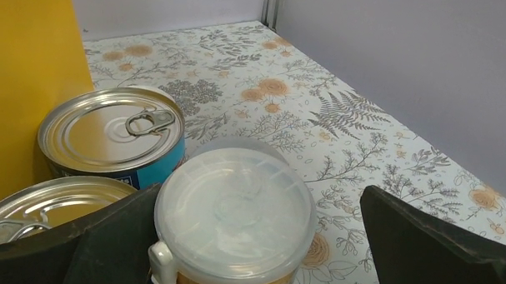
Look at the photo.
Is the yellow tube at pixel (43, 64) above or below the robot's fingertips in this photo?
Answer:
Above
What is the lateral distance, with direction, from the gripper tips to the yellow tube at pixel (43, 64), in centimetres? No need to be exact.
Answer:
13 cm to the left
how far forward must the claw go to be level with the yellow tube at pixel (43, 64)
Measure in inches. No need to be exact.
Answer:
Around 3 in
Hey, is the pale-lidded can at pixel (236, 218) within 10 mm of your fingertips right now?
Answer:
No
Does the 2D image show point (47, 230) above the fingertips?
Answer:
No
